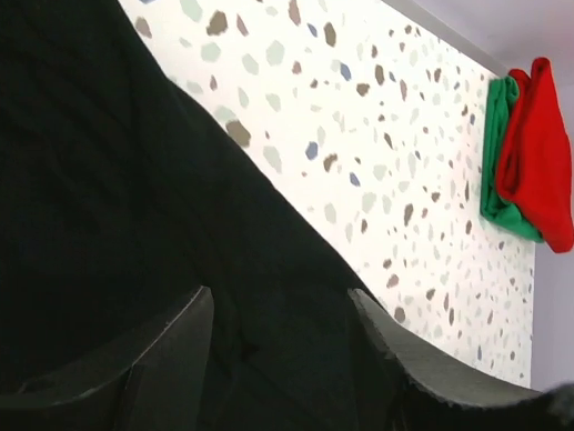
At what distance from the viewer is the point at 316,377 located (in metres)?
0.34

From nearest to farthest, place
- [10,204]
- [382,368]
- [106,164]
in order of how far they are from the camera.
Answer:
[382,368], [10,204], [106,164]

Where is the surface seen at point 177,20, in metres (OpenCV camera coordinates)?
(-0.065, -0.116, 0.262)

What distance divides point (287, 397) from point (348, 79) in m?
0.26

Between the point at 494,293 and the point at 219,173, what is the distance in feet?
1.58

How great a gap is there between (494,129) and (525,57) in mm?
132

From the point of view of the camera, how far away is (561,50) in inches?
22.72

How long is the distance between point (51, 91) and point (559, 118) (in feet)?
2.13

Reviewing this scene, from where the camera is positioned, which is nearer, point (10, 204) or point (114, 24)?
point (10, 204)

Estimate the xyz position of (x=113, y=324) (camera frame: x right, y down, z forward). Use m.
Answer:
(-0.092, 0.059, 0.232)

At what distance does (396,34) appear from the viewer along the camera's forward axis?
1.372 ft

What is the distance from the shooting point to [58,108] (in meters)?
0.21

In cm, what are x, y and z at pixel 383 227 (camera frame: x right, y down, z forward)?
(9.1, 1.1, 40.6)

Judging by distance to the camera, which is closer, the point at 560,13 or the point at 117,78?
the point at 117,78

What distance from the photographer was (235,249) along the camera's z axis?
28.5 centimetres

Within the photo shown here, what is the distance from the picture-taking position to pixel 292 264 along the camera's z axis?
1.054 feet

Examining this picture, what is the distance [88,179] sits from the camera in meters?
0.22

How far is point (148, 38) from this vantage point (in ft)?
0.82

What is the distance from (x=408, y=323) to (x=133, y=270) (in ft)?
0.98

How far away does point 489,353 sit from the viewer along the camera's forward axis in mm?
580

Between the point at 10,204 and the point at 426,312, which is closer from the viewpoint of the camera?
the point at 10,204

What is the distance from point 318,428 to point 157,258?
0.20 meters

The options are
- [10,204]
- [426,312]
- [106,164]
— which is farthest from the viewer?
[426,312]
